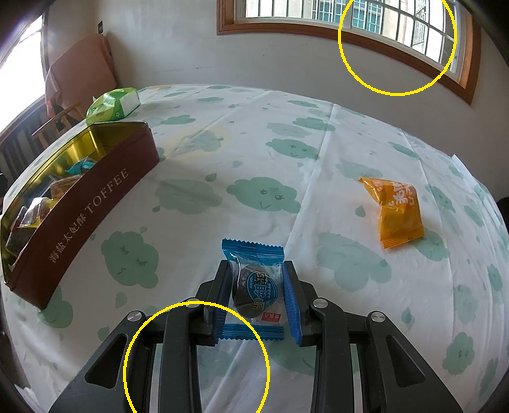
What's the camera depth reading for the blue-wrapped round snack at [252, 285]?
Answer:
The blue-wrapped round snack at [252, 285] sits about 102 mm away.
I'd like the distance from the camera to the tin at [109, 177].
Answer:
Its depth is about 150 mm.
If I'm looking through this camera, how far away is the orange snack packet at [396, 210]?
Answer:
Somewhere near 142 mm.
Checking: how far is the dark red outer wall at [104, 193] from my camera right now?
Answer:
About 149 mm.
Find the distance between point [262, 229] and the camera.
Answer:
Approximately 155 mm.
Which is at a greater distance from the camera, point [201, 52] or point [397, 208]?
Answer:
Point [201, 52] is further.
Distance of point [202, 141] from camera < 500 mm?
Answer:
Yes.
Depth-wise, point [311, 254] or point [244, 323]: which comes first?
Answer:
Pretty sure it's point [244, 323].
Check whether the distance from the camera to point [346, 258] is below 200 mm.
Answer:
Yes.
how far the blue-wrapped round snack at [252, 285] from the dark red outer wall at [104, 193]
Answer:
Just about 165 mm.
